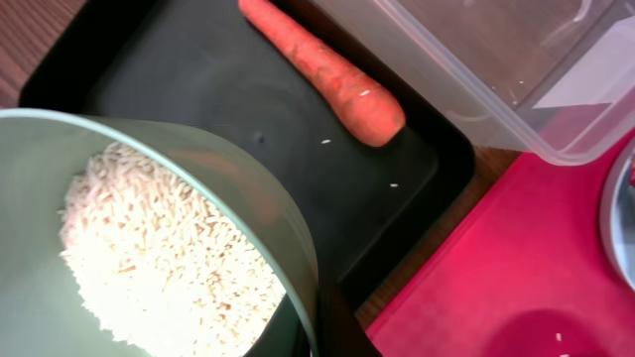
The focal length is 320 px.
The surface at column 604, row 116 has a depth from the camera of 169 mm.
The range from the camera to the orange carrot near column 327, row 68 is 220 mm.
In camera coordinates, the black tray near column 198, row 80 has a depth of 248 mm.
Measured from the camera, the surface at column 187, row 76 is 248 mm away.
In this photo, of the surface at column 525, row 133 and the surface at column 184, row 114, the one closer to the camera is the surface at column 525, row 133.
